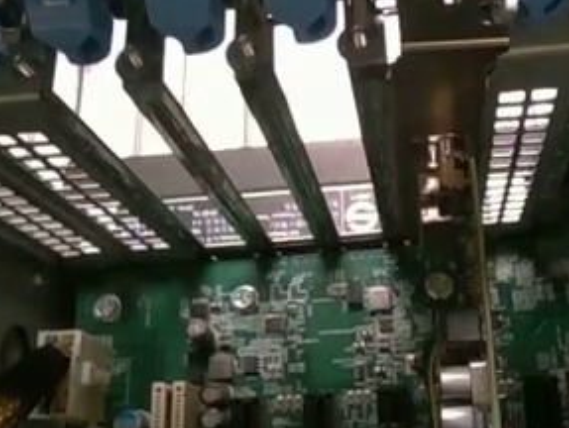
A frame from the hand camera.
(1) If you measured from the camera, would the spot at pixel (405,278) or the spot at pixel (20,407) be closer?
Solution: The spot at pixel (20,407)
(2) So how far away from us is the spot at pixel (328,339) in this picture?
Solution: About 0.231 metres
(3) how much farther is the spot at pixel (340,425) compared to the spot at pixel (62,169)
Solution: About 0.044 metres
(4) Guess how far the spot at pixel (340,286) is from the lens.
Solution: About 0.235 metres
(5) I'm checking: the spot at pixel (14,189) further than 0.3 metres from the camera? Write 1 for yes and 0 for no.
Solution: 0
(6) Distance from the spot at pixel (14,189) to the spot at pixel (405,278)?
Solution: About 0.110 metres
